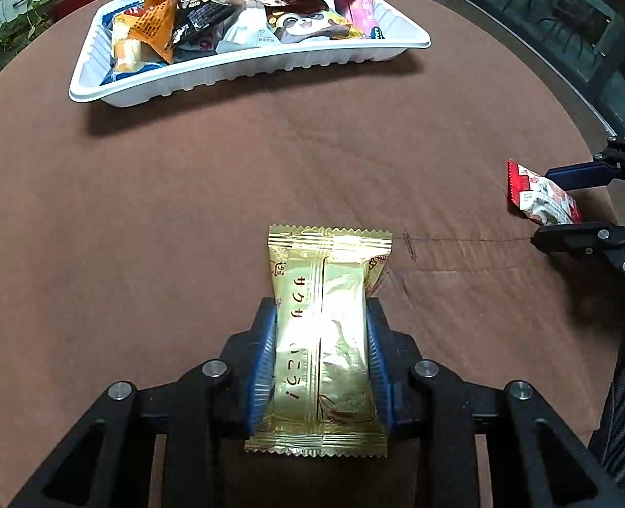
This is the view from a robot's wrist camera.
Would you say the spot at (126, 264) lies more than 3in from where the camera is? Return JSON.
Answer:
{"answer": true}
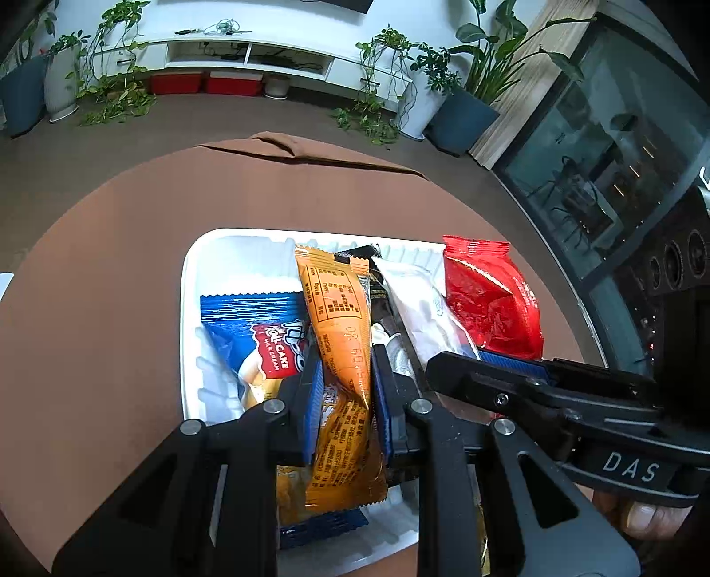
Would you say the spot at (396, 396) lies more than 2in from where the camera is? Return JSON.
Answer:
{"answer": true}
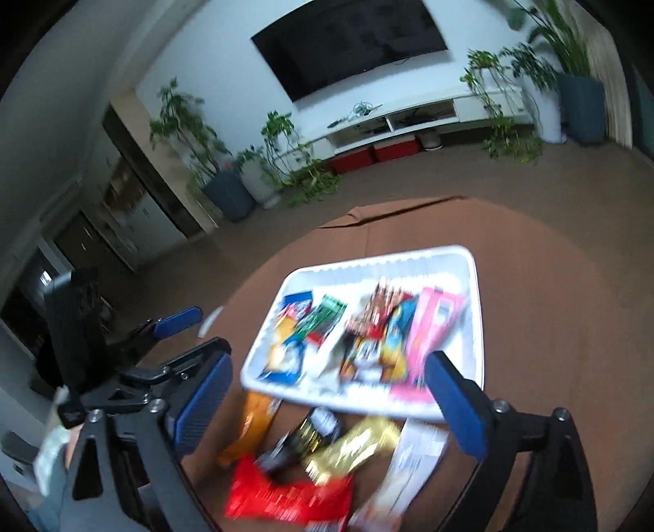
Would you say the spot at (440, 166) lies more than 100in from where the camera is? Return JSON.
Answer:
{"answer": false}
